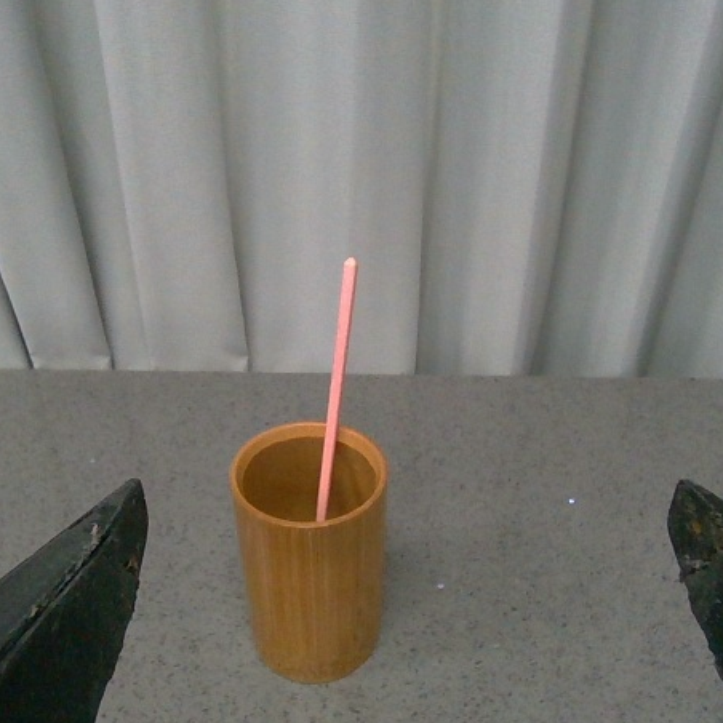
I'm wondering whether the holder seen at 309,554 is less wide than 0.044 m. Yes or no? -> no
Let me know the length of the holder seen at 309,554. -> 0.149 m
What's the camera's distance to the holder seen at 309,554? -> 0.313 m
